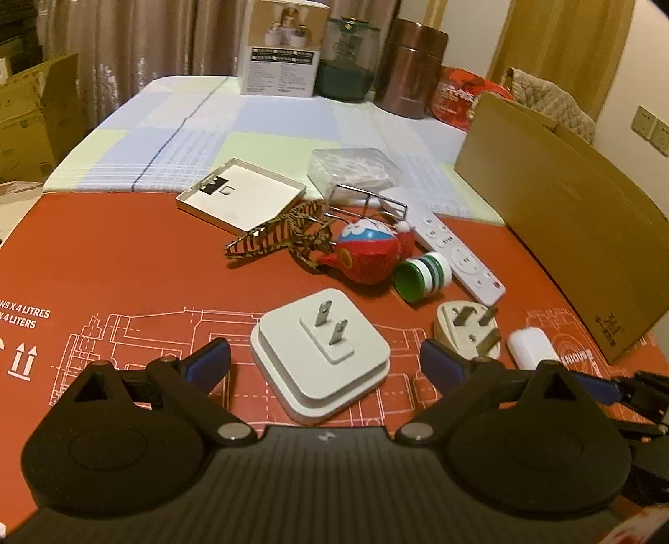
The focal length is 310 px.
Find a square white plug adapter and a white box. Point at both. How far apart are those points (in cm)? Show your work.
Square white plug adapter: at (319, 354), depth ≈ 15.0 cm
White box: at (282, 34), depth ≈ 41.4 cm
Difference across the image ≈ 43.4 cm
Depth difference = 41.4 - 15.0 = 26.4 cm
Total distance = √(difference across the image² + depth difference²) = √(43.4² + 26.4²) = 50.8 cm
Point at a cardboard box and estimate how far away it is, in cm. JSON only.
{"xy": [591, 227], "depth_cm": 22.2}
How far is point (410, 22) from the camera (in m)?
0.426
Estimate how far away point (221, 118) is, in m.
0.394
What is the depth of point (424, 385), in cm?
17.8
